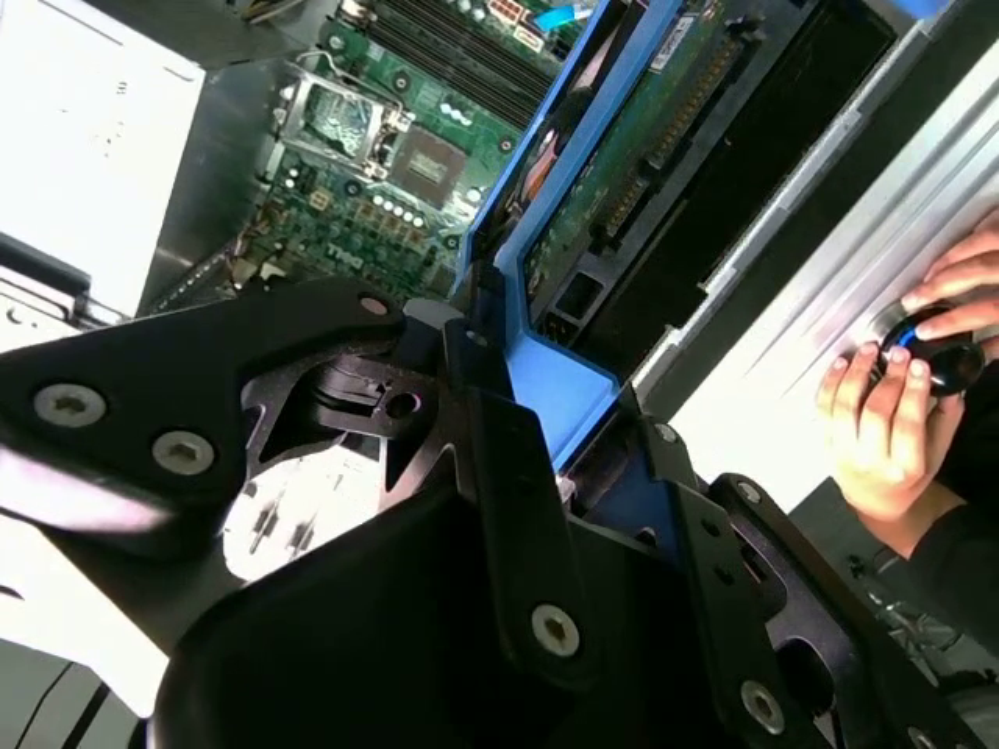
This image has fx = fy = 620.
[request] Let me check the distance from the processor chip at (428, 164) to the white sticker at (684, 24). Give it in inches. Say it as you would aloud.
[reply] Eleven inches.
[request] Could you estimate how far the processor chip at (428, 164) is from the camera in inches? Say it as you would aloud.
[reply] Sixteen inches.
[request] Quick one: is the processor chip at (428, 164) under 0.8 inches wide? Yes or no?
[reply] No.
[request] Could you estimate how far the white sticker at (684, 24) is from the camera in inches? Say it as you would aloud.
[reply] Five inches.
